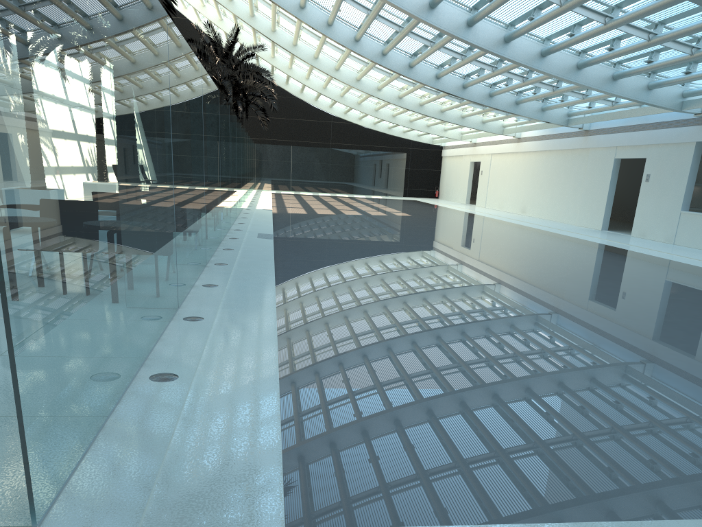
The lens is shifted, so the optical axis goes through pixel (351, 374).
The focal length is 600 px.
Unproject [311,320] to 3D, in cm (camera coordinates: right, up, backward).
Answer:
(-41, 56, -615)

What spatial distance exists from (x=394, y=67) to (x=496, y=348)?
1684 centimetres

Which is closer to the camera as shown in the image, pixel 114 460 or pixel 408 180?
pixel 114 460

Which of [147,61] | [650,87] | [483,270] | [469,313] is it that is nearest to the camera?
[147,61]

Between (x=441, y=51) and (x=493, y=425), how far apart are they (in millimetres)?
15964

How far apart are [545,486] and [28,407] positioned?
2.40m

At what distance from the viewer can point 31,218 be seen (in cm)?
231

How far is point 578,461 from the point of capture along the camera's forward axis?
3354 mm

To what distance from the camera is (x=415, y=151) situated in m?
38.2

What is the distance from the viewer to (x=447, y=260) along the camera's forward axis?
1107cm

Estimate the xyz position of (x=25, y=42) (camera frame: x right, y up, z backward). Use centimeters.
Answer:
(-122, 124, -223)

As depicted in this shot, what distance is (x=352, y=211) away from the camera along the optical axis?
2322 centimetres

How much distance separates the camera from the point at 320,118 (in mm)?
36839

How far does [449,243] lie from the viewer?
1394 centimetres

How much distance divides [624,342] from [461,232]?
11.3m

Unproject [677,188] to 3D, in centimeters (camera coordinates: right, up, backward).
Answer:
(885, 505, -1620)

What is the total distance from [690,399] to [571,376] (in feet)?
2.81

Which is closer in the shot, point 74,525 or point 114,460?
point 74,525

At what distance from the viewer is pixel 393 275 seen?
29.9 feet

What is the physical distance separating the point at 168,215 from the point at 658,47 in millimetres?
12218

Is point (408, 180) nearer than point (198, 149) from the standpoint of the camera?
No

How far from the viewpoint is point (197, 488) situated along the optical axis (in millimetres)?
2817

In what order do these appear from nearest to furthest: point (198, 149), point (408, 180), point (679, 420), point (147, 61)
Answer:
point (679, 420) → point (147, 61) → point (198, 149) → point (408, 180)
